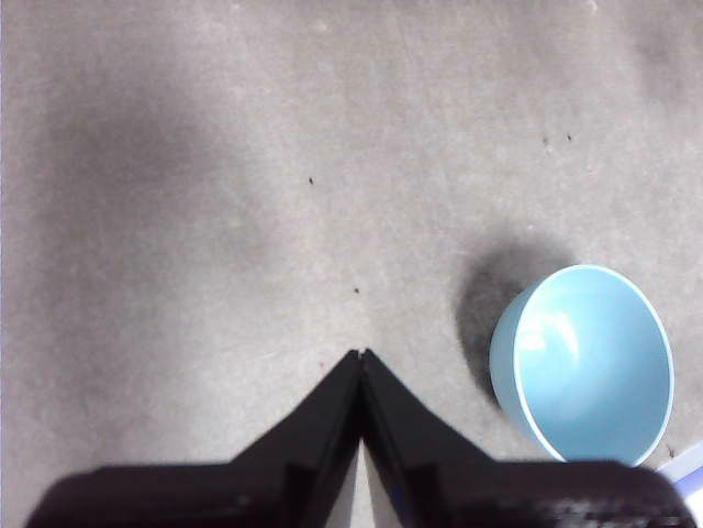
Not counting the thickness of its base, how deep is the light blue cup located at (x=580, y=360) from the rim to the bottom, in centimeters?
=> 5.7 cm
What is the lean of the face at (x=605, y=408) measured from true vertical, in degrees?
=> 29 deg
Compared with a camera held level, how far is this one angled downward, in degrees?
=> 68 deg
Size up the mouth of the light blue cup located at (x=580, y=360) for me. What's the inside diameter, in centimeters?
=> 11.6 cm
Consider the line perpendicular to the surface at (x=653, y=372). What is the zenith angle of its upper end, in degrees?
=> 70 deg
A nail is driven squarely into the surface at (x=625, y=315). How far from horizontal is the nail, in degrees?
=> 19 deg
